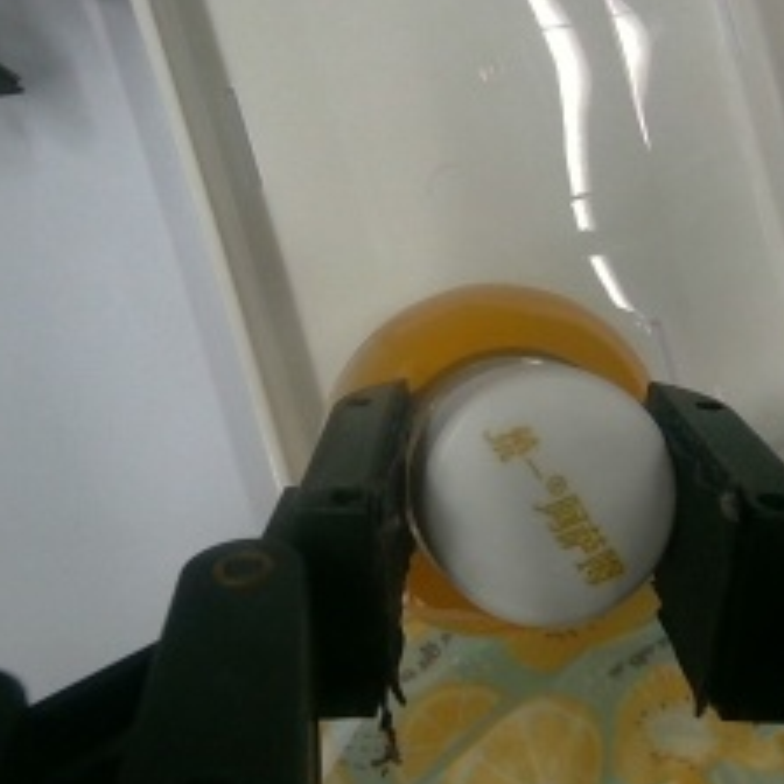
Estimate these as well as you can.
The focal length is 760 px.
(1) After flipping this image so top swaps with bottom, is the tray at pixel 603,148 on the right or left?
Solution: right
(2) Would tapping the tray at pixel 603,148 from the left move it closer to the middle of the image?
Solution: no
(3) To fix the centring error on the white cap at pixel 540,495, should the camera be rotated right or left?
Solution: right
